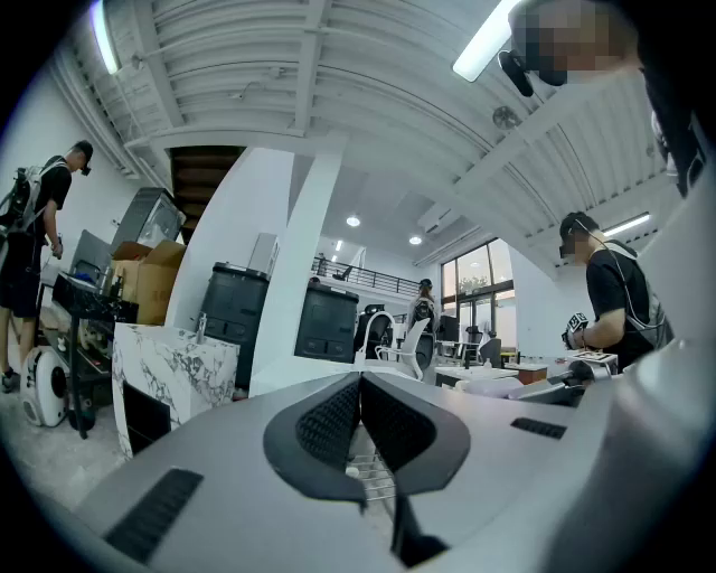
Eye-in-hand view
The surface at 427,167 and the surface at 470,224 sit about 4.60 metres from each other.
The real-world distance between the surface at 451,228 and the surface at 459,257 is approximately 1.49 metres.
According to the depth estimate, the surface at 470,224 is 5.00 metres from the camera.
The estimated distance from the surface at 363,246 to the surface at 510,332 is 5.95 metres.
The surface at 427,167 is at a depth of 1.66 metres.
